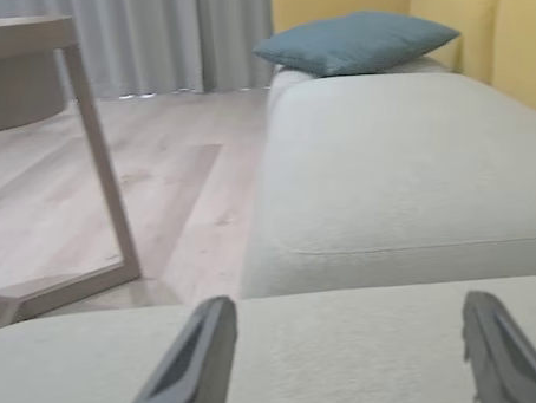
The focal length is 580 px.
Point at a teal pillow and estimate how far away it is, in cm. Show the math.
Pixel: (370, 40)
Endpoints: (273, 62), (441, 25)
Span in the image = √((441 - 273)² + (62 - 25)²) = 172 px
Physical span ≈ 53.2 cm
Distance = focal length · physical span / span in the image = 580 · 53.2 / 172 = 179.4 cm
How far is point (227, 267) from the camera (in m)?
1.371
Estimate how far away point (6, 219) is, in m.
1.725
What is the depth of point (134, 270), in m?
1.301
